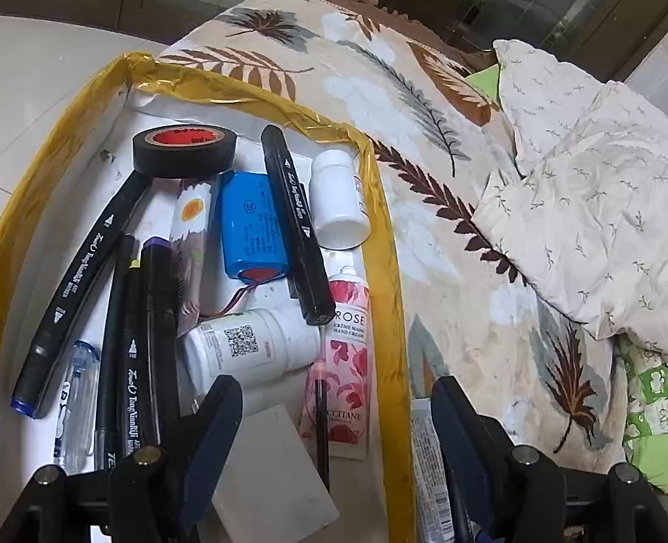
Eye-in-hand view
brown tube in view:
no
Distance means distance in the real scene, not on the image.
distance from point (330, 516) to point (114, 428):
3.7 inches
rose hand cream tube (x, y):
(346, 358)
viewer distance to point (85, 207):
6.6 inches
